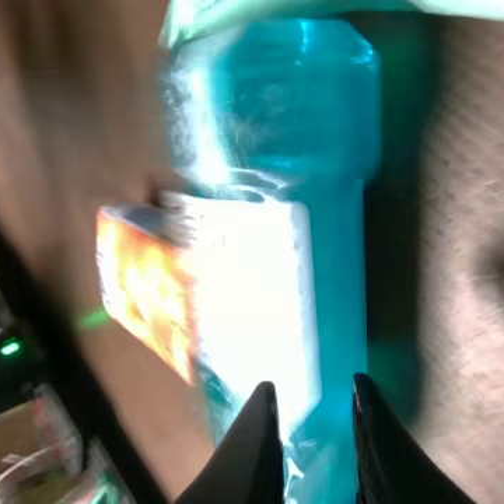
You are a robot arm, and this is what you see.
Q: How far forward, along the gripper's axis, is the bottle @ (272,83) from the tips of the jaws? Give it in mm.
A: about 29mm
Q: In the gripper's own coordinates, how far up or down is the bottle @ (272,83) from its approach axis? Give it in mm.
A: 63mm up
